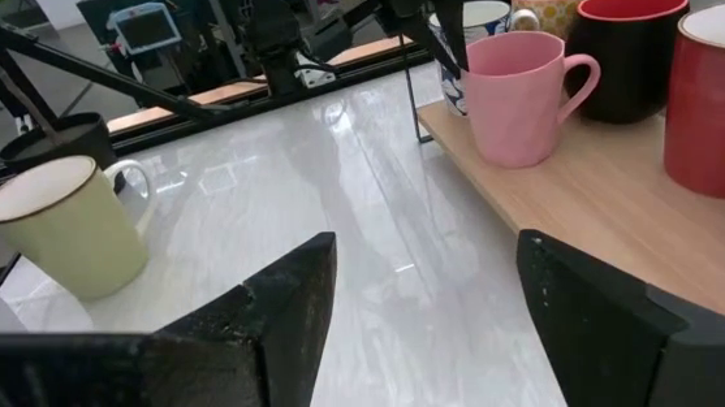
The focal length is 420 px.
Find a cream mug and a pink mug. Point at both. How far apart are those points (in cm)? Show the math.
Cream mug: at (57, 213), depth ≈ 35.3 cm
Pink mug: at (510, 135), depth ≈ 36.0 cm
Difference in the image plane ≈ 39.1 cm
Depth difference = 36.0 − 35.3 = 0.7 cm
Straight-line distance = √(difference in the image plane² + depth difference²) = √(39.1² + 0.7²) = 39.1 cm
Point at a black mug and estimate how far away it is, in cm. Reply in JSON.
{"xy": [624, 30], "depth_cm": 33.0}
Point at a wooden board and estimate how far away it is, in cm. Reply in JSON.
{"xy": [600, 198], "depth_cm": 33.4}
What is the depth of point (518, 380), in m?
0.280
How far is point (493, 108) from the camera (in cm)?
34.9
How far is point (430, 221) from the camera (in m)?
0.416
